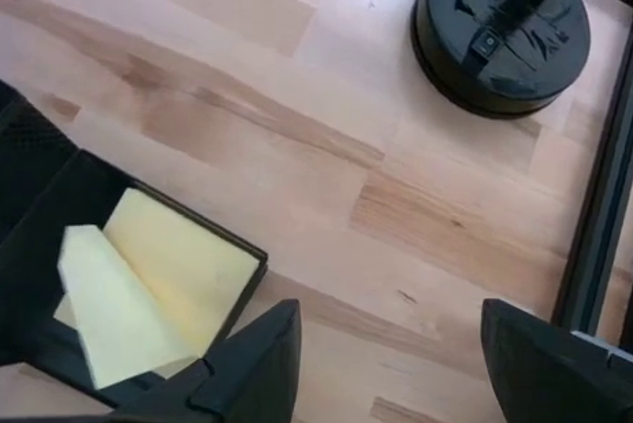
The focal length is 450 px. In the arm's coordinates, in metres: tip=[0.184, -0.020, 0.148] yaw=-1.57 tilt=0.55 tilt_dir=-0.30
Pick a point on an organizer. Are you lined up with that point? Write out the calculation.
Organizer: pixel (14, 184)
Going straight down, the gripper lands at: (329, 316)
Offset right in the image ≈ -0.139 m
Offset up in the image ≈ 0.053 m
Image right, in the arm's axes = (cos(yaw), sin(yaw)) = (cos(-1.57), sin(-1.57)) = (0.001, -1.000)
Image up, in the arm's axes = (-sin(yaw), cos(yaw)) = (1.000, 0.001)
Move = offset right × image right + offset up × image up = -0.139 × (0.001, -1.000) + 0.053 × (1.000, 0.001) = (0.053, 0.139) m
Target = tip + move = (0.184, -0.020) + (0.053, 0.139) = (0.237, 0.119) m
Distance to move = √(0.053² + 0.139²) = 0.149 m
Lined up (within 0.02 m)? 0.149 ≥ 0.02, so no
